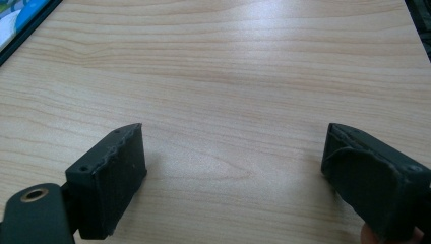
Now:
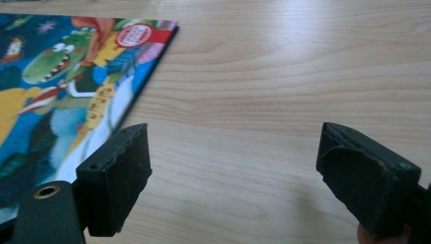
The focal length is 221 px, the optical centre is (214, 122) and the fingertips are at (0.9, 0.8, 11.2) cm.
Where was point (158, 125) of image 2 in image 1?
[45, 67]
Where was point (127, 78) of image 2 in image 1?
[12, 12]
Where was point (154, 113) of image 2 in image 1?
[43, 54]
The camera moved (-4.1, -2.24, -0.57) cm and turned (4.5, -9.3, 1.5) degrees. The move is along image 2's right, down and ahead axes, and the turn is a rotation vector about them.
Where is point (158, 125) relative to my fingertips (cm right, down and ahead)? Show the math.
Same point in image 1: (45, 67)
Lens distortion: small
Corrected for the turn = (45, 67) rotated by (-4.5, 9.3, -1.5) degrees = (97, 93)
Parallax in x = 97 - 158 = -61 px
Pixels from centre = 97 - 214 = -117 px
Depth = (focal length * move right - pixels from centre * move ahead) / parallax = (221 * (-4.1) - (-117) * (-0.57)) / (-61) = (-906.1 - 66.69) / (-61) = -972.79 / (-61) = 15.9 cm
Right of the camera = (x - centre x) * depth / focal length = (158 - 214) * 15.9 / 221 = -4.0 cm
Down from the camera = (y - centre y) * depth / focal length = (125 - 122) * 15.9 / 221 = 0.2 cm
From the fingertips = (right, down, depth) - fingertips = (-4.0, 0.2, 15.9) - (0.9, 0.8, 11.2) = (-4.9, -0.6, 4.7) cm
If I closed now, would that point be between the fingertips? no
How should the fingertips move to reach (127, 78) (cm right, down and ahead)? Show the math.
Same point in image 1: (12, 12)
Lens distortion: small
Corrected for the turn = (12, 12) rotated by (-4.5, 9.3, -1.5) degrees = (73, 48)
Parallax in x = 73 - 127 = -54 px
Pixels from centre = 73 - 214 = -141 px
Depth = (focal length * move right - pixels from centre * move ahead) / parallax = (221 * (-4.1) - (-141) * (-0.57)) / (-54) = (-906.1 - 80.37) / (-54) = -986.47 / (-54) = 18.3 cm
Right of the camera = (x - centre x) * depth / focal length = (127 - 214) * 18.3 / 221 = -7.2 cm
Down from the camera = (y - centre y) * depth / focal length = (78 - 122) * 18.3 / 221 = -3.6 cm
From the fingertips = (right, down, depth) - fingertips = (-7.2, -3.6, 18.3) - (0.9, 0.8, 11.2) = (-8.1, -4.4, 7.1) cm
If I closed now, would that point be between the fingertips? no
